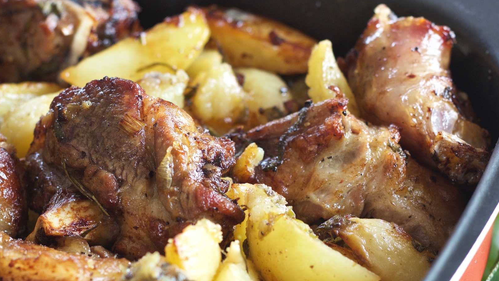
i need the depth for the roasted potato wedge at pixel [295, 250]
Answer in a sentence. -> The roasted potato wedge at pixel [295, 250] sits 253 mm from the camera.
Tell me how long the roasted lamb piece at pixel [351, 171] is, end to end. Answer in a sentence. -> The estimated length of the roasted lamb piece at pixel [351, 171] is 75 mm.
